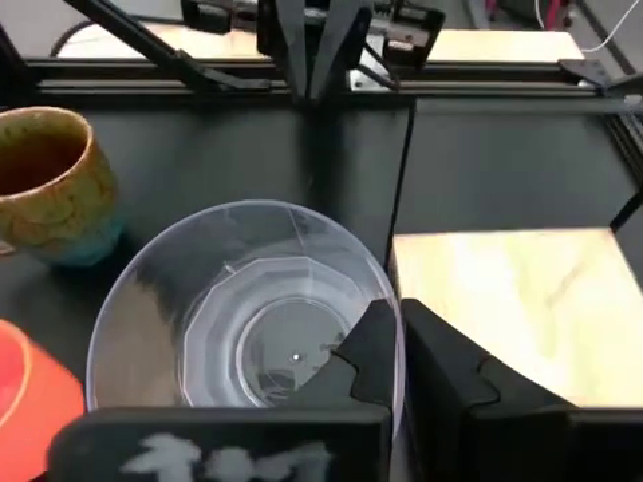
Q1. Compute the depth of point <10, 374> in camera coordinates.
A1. 12.2 inches

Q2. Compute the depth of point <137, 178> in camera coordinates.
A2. 19.1 inches

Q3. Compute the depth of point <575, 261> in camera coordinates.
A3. 14.1 inches

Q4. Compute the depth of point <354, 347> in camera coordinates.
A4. 3.0 inches

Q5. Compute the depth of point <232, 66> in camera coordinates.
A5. 22.9 inches

